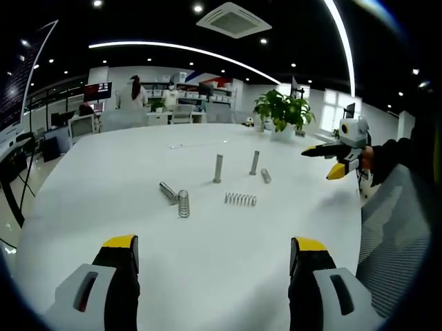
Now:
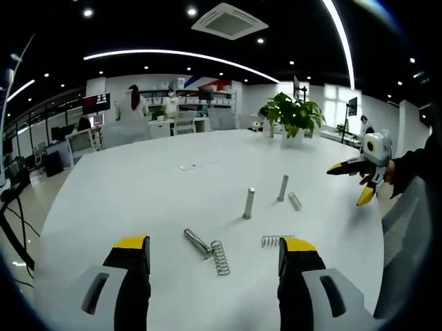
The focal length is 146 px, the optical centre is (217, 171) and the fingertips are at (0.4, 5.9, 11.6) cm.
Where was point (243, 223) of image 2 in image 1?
[212, 185]
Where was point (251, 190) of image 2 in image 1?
[219, 154]
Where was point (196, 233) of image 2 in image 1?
[168, 185]
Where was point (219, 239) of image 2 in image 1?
[186, 190]
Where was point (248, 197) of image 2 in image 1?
[217, 161]
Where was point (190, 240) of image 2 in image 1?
[163, 190]
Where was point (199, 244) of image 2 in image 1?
[169, 192]
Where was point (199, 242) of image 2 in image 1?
[169, 191]
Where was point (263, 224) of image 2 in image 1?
[230, 187]
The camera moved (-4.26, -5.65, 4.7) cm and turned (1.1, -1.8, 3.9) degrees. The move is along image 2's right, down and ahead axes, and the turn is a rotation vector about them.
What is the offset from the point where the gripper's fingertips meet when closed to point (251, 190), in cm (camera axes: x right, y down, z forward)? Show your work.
Same point in image 1: (219, 154)
Lens distortion: small
With the camera's turn undone = (219, 154) rotated by (-1.1, 1.8, -3.9) degrees = (223, 157)
Parallax in y = 157 − 190 = -33 px
Pixels from centre = 157 − 171 = -14 px
Depth = (focal length × move down − pixels from centre × move ahead) ÷ parallax = (146 × (-5.65) − (-14) × 4.7) ÷ (-33) = (-824.9 − (-65.8)) ÷ (-33) = -759.1 ÷ (-33) = 23.0 cm
Right of the camera = (x − centre x) × depth ÷ focal length = (251 − 217) × 23.0 ÷ 146 = 5.4 cm
Down from the camera = (y − centre y) × depth ÷ focal length = (190 − 171) × 23.0 ÷ 146 = 3.0 cm
Offset = (right, down, depth) − fingertips = (5.4, 3.0, 23.0) − (0.4, 5.9, 11.6) = (5.0, -2.9, 11.4) cm
Between the fingers? no
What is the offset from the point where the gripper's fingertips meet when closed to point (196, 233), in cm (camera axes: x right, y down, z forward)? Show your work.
Same point in image 1: (168, 185)
Lens distortion: too large to triangulate
Depth ≈ 21.7 cm
Right of the camera ≈ -3.4 cm
Down from the camera ≈ 9.9 cm
Offset = (right, down, depth) − fingertips = (-3.4, 9.9, 21.7) − (0.4, 5.9, 11.6) = (-3.8, 4.0, 10.1) cm
Between the fingers? no
